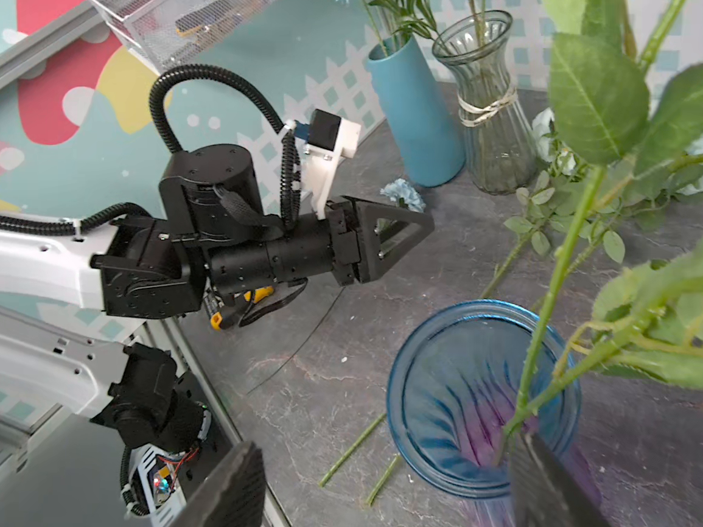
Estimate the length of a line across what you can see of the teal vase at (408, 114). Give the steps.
True size ≈ 8.8 cm
Edge pixels: (388, 122), (443, 101)
Size in pixels = √((443 - 388)² + (122 - 101)²) = 59 px
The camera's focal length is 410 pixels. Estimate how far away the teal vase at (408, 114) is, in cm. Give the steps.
Depth = focal length · true size / size in pixels = 410 · 8.8 / 59 = 61.2 cm
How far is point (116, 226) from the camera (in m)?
0.361
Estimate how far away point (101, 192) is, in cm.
66.6
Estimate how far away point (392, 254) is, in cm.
38.1
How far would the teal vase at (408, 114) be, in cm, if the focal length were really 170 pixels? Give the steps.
Depth = focal length · true size / size in pixels = 170 · 8.8 / 59 = 25.4 cm
